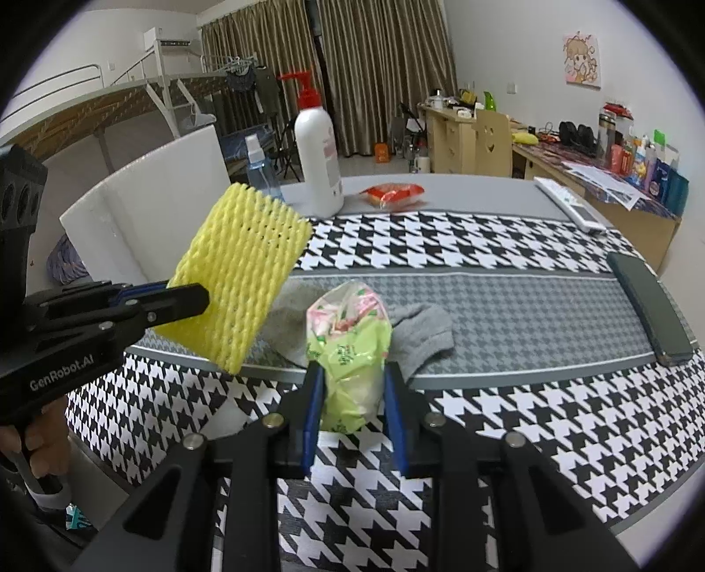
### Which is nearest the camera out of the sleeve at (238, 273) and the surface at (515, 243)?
Looks like the sleeve at (238, 273).

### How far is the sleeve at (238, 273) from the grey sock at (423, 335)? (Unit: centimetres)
Somewhere around 12.4 cm.

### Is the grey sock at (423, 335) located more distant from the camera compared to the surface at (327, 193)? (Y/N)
N.

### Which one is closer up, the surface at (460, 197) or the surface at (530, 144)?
Pretty sure it's the surface at (460, 197).

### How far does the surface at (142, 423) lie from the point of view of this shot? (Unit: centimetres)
About 15.2 cm.

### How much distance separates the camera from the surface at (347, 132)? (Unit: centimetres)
Approximately 316.4 cm.

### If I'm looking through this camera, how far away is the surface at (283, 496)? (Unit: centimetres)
That's 11.8 cm.

